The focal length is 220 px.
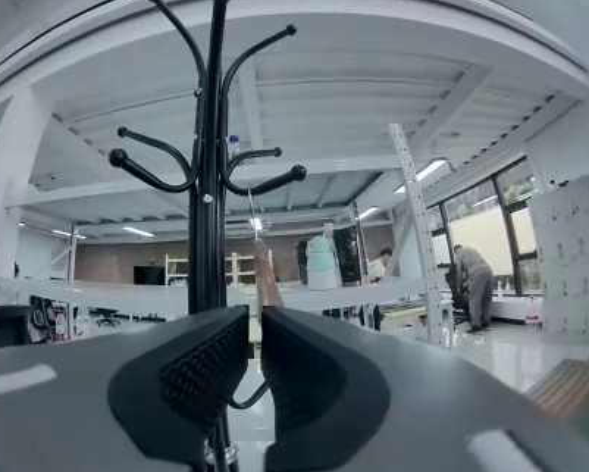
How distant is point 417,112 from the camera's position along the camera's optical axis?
1.976m

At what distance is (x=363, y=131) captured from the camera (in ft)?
7.420

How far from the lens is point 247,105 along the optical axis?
139.9 cm

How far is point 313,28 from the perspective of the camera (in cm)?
81.3

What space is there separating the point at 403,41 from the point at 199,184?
1.397 metres

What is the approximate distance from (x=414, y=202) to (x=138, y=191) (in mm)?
988

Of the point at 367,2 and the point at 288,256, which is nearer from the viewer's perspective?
the point at 367,2

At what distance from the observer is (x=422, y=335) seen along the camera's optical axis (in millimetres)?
3597

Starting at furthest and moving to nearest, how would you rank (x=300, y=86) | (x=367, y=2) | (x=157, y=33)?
(x=300, y=86) → (x=367, y=2) → (x=157, y=33)

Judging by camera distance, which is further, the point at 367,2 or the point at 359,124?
the point at 359,124

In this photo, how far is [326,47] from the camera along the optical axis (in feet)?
3.094

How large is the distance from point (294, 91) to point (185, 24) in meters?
1.022

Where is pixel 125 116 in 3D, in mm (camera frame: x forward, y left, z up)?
(1428, 1475, 1014)

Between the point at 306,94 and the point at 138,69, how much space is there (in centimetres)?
126.2

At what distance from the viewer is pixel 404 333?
12.694ft

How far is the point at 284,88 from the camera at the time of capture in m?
1.500

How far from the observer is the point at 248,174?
26.92 inches

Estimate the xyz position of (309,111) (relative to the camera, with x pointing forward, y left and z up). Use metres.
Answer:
(1.813, -0.158, 1.117)

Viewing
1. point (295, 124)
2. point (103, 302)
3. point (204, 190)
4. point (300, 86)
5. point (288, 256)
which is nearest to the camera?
point (204, 190)

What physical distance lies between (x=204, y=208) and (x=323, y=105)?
1896 mm

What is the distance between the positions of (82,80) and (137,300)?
1.335 meters

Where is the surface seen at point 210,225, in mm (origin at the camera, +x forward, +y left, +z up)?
(269, 106, 11)

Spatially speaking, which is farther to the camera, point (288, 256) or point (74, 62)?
point (288, 256)
